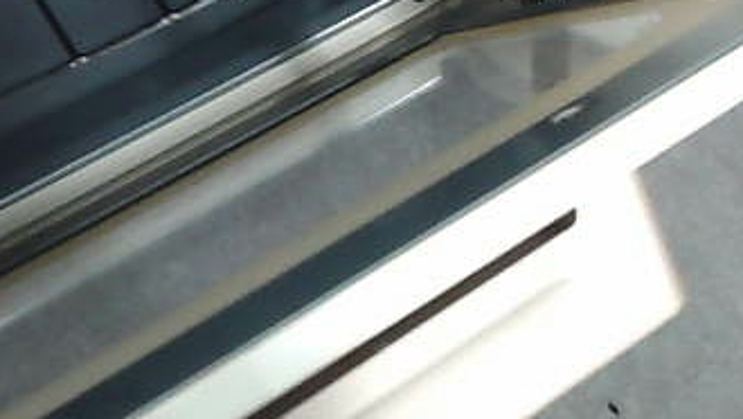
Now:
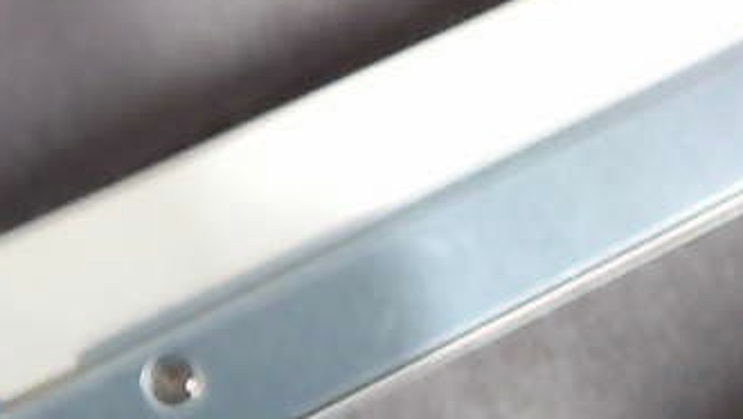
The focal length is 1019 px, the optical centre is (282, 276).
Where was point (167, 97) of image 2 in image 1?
out of view
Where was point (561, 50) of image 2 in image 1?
out of view
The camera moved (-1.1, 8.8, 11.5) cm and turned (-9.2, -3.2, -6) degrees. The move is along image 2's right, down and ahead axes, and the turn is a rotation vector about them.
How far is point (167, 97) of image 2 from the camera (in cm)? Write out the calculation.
Same point in image 1: out of view, so can't triangulate
Depth by eye ≈ 18.6 cm
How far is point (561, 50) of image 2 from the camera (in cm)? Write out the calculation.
Same point in image 1: out of view, so can't triangulate
Depth by eye ≈ 15.2 cm
